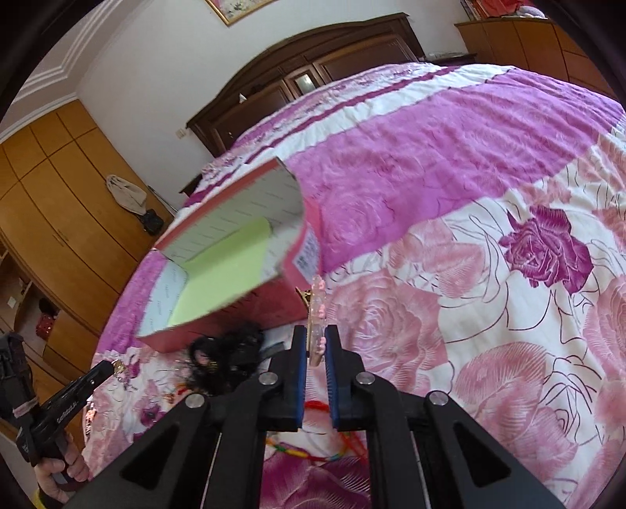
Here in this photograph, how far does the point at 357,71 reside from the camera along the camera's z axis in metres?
1.270

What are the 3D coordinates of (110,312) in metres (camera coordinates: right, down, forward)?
(-1.631, 0.320, 1.393)

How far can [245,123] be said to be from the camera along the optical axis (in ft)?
5.211

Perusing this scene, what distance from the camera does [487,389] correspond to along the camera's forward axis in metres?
0.085

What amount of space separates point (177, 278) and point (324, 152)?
1.165ft

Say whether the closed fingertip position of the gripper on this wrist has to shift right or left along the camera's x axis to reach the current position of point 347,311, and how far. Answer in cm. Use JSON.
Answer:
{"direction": "right", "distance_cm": 2.4}

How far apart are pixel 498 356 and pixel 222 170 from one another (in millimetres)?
1334

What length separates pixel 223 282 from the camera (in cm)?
30.5

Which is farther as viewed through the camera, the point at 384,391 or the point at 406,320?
the point at 406,320

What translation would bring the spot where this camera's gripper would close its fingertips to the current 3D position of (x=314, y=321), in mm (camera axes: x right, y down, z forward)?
(-1, -11, -6)

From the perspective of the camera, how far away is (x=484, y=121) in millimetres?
232

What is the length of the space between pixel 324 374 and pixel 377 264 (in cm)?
9.3

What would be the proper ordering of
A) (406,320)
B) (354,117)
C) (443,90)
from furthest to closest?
(354,117), (443,90), (406,320)

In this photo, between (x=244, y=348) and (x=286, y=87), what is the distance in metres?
1.904

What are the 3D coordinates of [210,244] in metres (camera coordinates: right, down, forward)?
(-0.160, -0.043, 0.347)

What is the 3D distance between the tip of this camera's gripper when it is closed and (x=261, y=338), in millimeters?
84

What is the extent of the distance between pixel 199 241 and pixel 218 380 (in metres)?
0.249

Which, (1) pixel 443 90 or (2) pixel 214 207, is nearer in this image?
(2) pixel 214 207

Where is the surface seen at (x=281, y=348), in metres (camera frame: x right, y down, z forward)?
(-0.026, 0.061, 0.184)

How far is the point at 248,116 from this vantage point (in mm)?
1555

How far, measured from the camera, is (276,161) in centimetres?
24.3

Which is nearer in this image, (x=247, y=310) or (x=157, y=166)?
(x=247, y=310)

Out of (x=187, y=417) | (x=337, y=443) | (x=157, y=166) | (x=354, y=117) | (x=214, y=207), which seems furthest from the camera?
(x=157, y=166)

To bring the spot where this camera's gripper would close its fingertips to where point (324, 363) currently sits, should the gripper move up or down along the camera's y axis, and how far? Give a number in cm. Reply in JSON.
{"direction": "down", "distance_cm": 2.5}

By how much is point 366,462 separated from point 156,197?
278.9 centimetres

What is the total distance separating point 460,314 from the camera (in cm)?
12.3

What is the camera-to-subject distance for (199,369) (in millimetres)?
168
